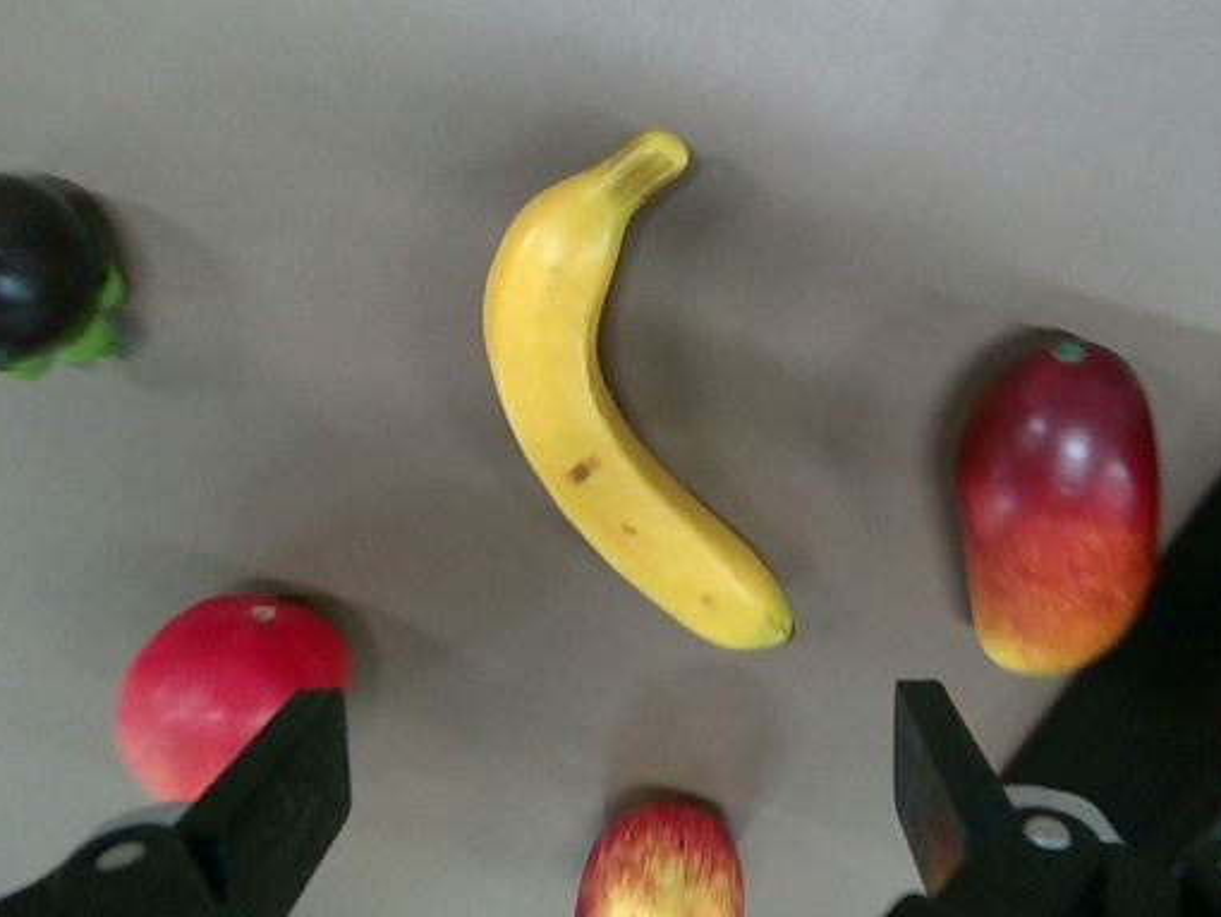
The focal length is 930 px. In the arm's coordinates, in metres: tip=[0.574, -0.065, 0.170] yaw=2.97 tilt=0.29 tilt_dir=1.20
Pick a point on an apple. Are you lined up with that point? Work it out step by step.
Apple: pixel (661, 860)
Going straight down, the gripper lands at: (683, 350)
Error right in the picture ≈ -0.009 m
Error up in the picture ≈ -0.198 m
Picture right, in the arm's axes = (cos(yaw), sin(yaw)) = (cos(2.97), sin(2.97)) = (-0.985, 0.171)
Picture up, in the arm's axes = (-sin(yaw), cos(yaw)) = (-0.171, -0.985)
Move = error right × picture right + error up × picture up = -0.009 × (-0.985, 0.171) + (-0.198) × (-0.171, -0.985) = (0.043, 0.193) m
Goal = tip + move = (0.574, -0.065) + (0.043, 0.193) = (0.617, 0.128) m
Length of the move = √(0.043² + 0.193²) = 0.198 m
Lined up (within 0.02 m)? 0.198 ≥ 0.02, so no
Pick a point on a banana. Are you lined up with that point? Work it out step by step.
Banana: pixel (604, 405)
Going straight down, the gripper lands at: (683, 350)
Error right in the picture ≈ -0.025 m
Error up in the picture ≈ -0.012 m
Picture right, in the arm's axes = (cos(yaw), sin(yaw)) = (cos(2.97), sin(2.97)) = (-0.985, 0.171)
Picture up, in the arm's axes = (-sin(yaw), cos(yaw)) = (-0.171, -0.985)
Move = error right × picture right + error up × picture up = -0.025 × (-0.985, 0.171) + (-0.012) × (-0.171, -0.985) = (0.027, 0.008) m
Goal = tip + move = (0.574, -0.065) + (0.027, 0.008) = (0.601, -0.057) m
Length of the move = √(0.027² + 0.008²) = 0.028 m
Lined up (within 0.02 m)? 0.028 ≥ 0.02, so no
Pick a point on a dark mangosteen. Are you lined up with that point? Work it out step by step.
Dark mangosteen: pixel (10, 264)
Going straight down, the gripper lands at: (683, 350)
Error right in the picture ≈ -0.202 m
Error up in the picture ≈ 0.044 m
Picture right, in the arm's axes = (cos(yaw), sin(yaw)) = (cos(2.97), sin(2.97)) = (-0.985, 0.171)
Picture up, in the arm's axes = (-sin(yaw), cos(yaw)) = (-0.171, -0.985)
Move = error right × picture right + error up × picture up = -0.202 × (-0.985, 0.171) + 0.044 × (-0.171, -0.985) = (0.191, -0.078) m
Goal = tip + move = (0.574, -0.065) + (0.191, -0.078) = (0.765, -0.143) m
Length of the move = √(0.191² + (-0.078)²) = 0.206 m
Lined up (within 0.02 m)? 0.206 ≥ 0.02, so no
